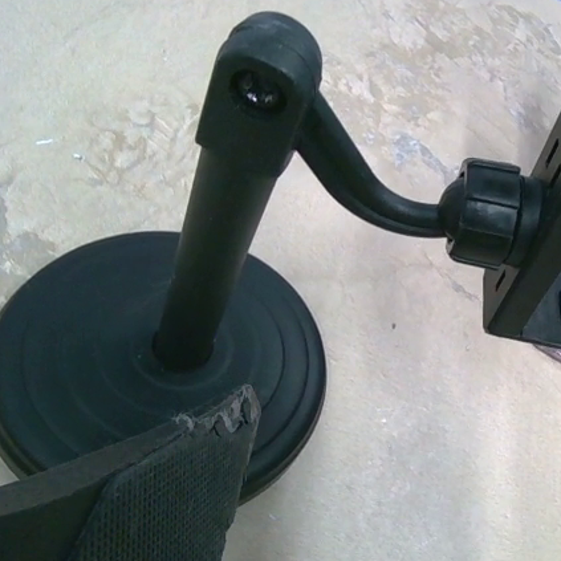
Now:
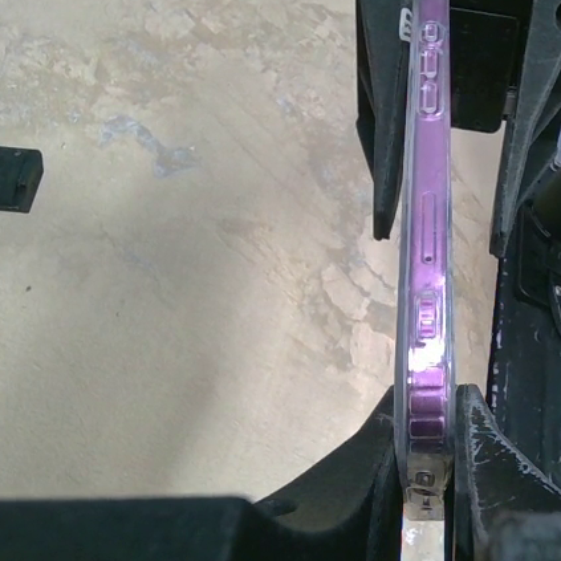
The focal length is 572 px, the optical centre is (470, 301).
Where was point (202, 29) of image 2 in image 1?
[433, 38]
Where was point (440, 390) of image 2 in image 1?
moved
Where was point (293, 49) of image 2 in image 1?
[505, 55]
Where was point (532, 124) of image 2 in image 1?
moved
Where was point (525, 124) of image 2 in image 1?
moved
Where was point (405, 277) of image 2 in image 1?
moved
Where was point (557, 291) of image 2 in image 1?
out of view
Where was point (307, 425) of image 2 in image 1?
out of view
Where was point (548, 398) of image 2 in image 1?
out of view
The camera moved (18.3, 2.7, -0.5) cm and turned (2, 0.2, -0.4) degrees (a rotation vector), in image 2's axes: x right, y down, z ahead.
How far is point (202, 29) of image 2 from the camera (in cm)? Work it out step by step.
Match in image 1: (433, 38)
Lens distortion: small
Corrected for the turn = (433, 38) rotated by (-2, -0.2, 0.4) degrees = (433, 62)
Disparity in x = 433 - 202 = 231 px
Pixels from centre = 433 - 470 = -37 px
Depth = (focal length * move right - pixels from centre * move ahead) / disparity = (572 * 18.3 - (-37) * (-0.5)) / 231 = (10467.6 - 18.5) / 231 = 10449.1 / 231 = 45.2 cm
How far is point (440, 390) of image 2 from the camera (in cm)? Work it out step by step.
Match in image 1: it moved, so can't triangulate
Estimated depth ≈ 10.0 cm
